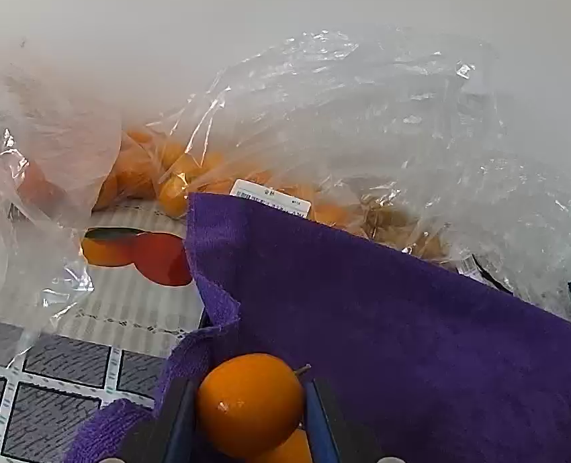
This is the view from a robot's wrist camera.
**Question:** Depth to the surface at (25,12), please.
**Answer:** 27.9 cm

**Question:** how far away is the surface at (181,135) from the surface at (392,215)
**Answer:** 18.0 cm

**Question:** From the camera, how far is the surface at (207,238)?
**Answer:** 21.1 cm

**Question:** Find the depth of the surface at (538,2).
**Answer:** 32.8 cm

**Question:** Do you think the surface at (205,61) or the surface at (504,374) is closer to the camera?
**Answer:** The surface at (504,374)

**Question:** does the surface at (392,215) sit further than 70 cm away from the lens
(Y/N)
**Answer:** N

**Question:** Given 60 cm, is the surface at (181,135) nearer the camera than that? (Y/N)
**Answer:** Y

